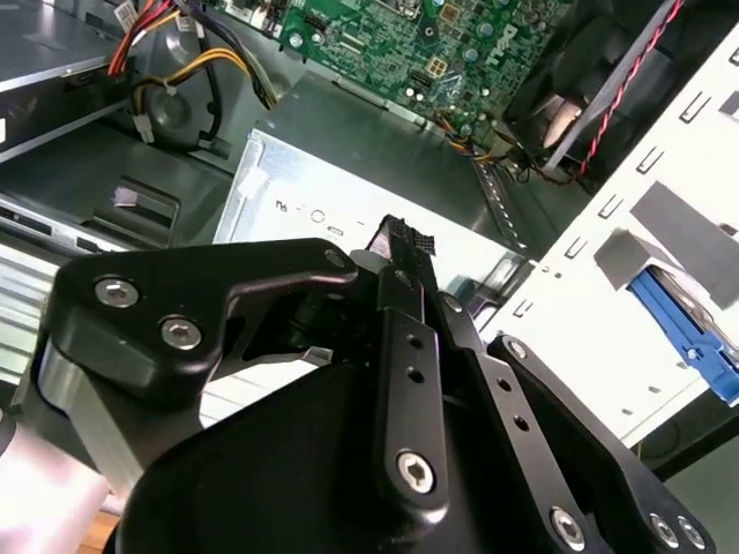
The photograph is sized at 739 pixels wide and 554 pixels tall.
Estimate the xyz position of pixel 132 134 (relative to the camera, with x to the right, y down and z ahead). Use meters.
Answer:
(-0.175, -0.104, 0.337)

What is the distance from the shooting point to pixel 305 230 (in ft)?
0.71

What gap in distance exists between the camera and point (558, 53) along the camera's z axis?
0.24 meters

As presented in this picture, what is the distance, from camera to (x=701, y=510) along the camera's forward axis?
1.69 m

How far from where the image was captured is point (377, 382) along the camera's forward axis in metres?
0.08

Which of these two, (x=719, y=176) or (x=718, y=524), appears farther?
(x=718, y=524)

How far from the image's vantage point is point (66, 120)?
0.26 metres

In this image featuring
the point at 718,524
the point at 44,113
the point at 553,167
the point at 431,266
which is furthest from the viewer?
the point at 718,524

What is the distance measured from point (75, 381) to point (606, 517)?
95 millimetres

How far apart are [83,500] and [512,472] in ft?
1.43

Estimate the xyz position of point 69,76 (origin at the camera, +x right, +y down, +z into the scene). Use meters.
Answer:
(-0.163, -0.108, 0.247)

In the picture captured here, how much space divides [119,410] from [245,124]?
1.010 ft

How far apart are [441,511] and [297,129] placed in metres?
0.19

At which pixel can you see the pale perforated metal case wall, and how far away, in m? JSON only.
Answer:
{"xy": [627, 185], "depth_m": 0.181}

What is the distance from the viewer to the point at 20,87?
8.43 inches

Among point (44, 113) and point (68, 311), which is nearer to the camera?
point (68, 311)

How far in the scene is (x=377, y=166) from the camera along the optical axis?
8.77 inches

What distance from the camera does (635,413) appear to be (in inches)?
19.67
